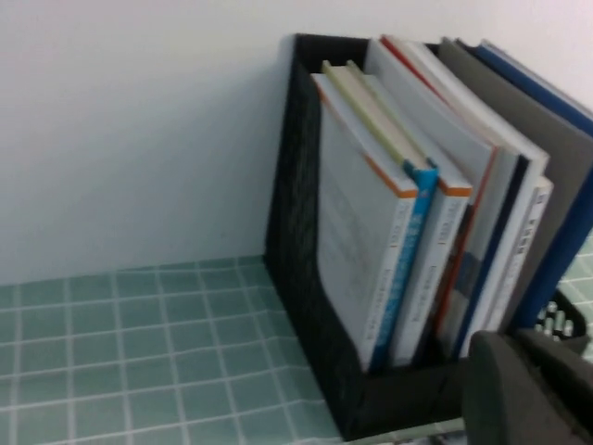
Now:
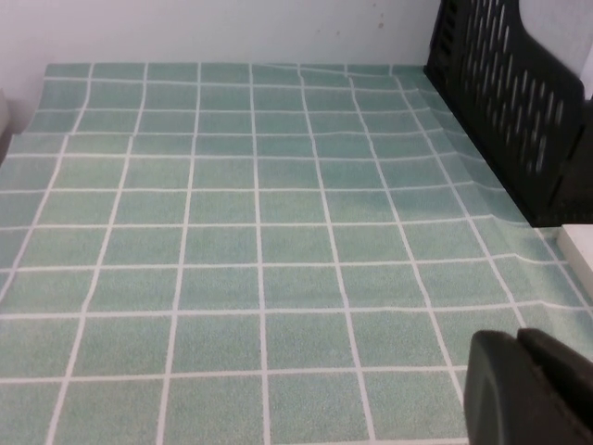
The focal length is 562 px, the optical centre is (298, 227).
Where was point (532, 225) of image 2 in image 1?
[343, 440]
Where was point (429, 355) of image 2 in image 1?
out of view
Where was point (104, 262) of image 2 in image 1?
out of view
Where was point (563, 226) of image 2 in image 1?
[362, 440]
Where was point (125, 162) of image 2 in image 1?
[12, 416]
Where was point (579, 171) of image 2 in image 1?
[367, 409]
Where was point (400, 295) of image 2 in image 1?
out of view
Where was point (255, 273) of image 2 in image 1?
out of view
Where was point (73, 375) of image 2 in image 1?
out of view
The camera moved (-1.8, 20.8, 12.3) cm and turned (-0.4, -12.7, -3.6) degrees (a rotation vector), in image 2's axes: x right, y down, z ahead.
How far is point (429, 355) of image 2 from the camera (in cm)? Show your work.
Same point in image 1: out of view, so can't triangulate
Depth ≈ 31.6 cm
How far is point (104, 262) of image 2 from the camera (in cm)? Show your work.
Same point in image 1: out of view, so can't triangulate
Depth ≈ 35.8 cm
